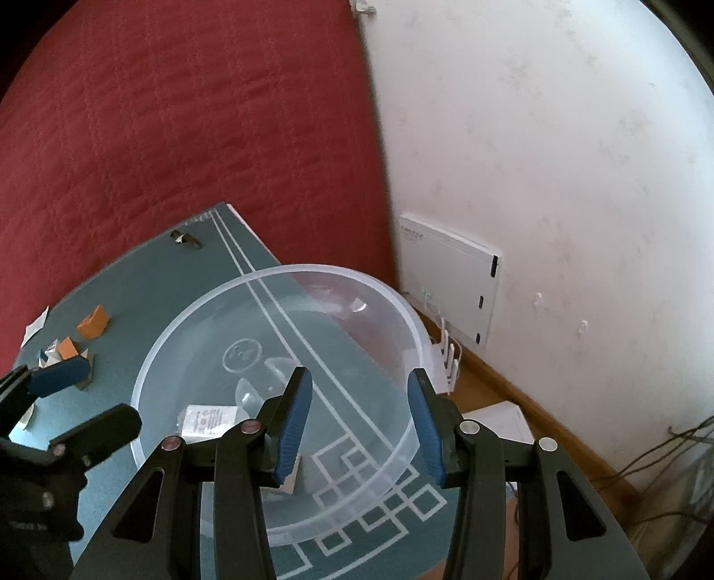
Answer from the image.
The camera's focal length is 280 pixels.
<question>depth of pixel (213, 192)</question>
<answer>Roughly 0.600 metres.</answer>
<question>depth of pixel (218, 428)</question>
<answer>Roughly 0.145 metres.</answer>
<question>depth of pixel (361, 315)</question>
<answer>Roughly 0.230 metres.</answer>
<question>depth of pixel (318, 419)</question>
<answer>Roughly 0.171 metres.</answer>
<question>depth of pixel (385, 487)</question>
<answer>Roughly 0.105 metres.</answer>
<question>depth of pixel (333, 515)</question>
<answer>Roughly 0.096 metres.</answer>
